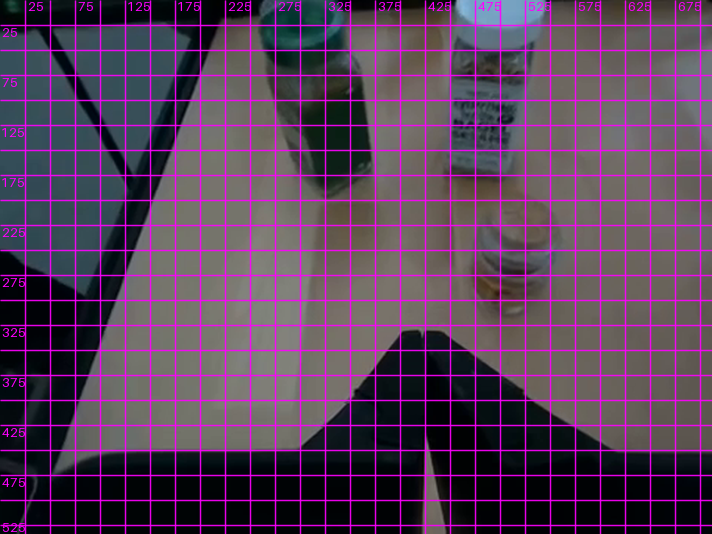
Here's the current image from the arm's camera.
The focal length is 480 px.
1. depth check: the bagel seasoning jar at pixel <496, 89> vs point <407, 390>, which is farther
The bagel seasoning jar at pixel <496, 89>
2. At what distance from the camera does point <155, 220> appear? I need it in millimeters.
About 330 millimetres
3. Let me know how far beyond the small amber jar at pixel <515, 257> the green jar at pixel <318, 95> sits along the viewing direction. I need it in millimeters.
About 35 millimetres
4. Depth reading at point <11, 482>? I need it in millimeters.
About 220 millimetres
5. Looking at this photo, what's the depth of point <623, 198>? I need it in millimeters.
About 296 millimetres
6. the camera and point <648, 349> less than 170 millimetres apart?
Nope
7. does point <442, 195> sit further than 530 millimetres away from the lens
Nope
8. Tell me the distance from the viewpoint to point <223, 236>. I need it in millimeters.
About 317 millimetres
